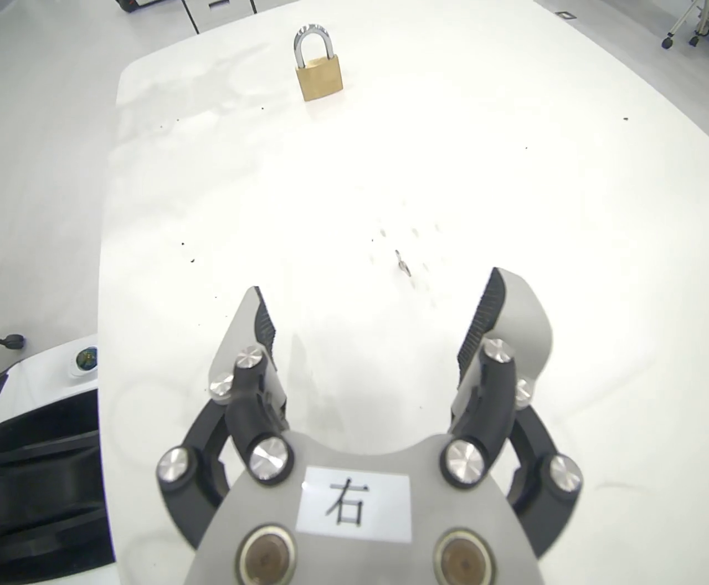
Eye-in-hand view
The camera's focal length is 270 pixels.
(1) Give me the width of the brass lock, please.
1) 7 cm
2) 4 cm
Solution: 2) 4 cm
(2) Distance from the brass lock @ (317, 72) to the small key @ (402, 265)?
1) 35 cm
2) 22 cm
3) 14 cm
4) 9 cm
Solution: 2) 22 cm
